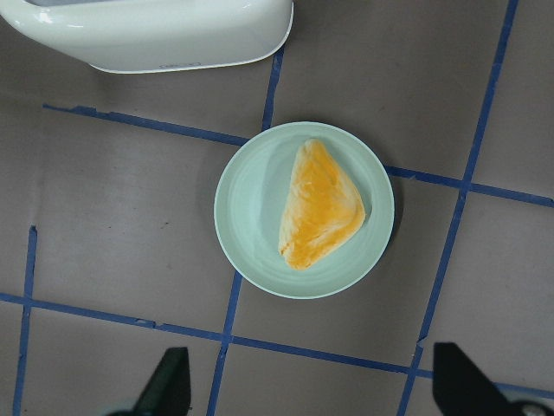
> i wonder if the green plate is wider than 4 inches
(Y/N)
Y
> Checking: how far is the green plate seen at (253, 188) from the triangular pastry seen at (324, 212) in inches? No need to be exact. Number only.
4
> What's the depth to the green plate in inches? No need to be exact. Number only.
18
